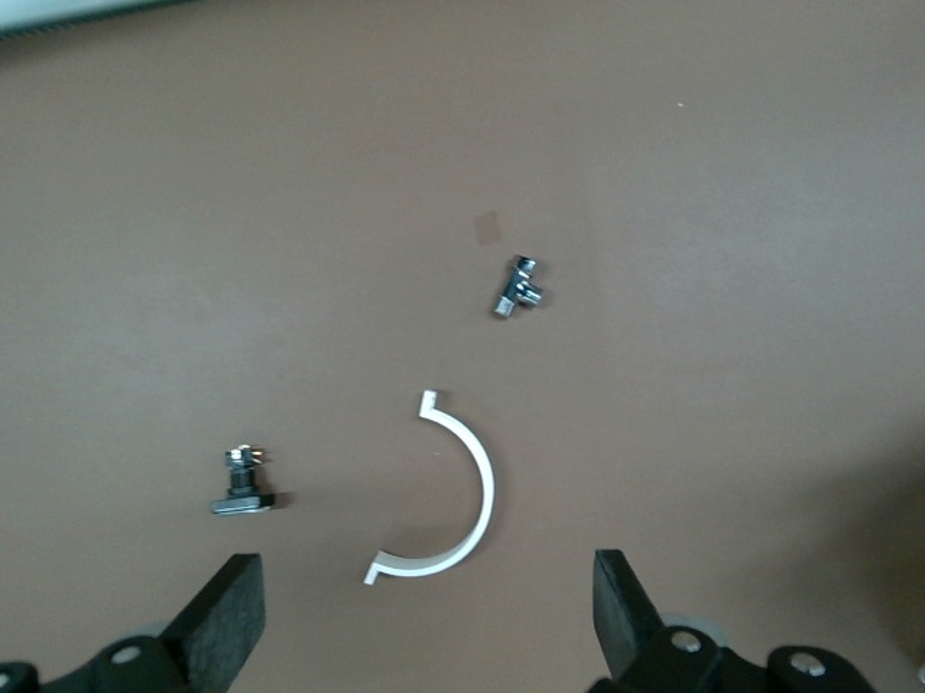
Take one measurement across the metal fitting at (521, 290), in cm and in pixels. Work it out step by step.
True size: about 3.4 cm
Edges: (507, 284), (540, 299)
Apparent size = sqrt((540 - 507)^2 + (299 - 284)^2) = 36 px
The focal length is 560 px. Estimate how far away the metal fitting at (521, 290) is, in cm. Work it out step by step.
Depth = focal length * true size / apparent size = 560 * 3.4 / 36 = 52.9 cm
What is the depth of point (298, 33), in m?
0.56
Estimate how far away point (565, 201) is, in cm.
53.1
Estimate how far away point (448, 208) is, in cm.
54.1
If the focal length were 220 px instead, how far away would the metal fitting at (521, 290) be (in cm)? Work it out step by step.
Depth = focal length * true size / apparent size = 220 * 3.4 / 36 = 20.8 cm
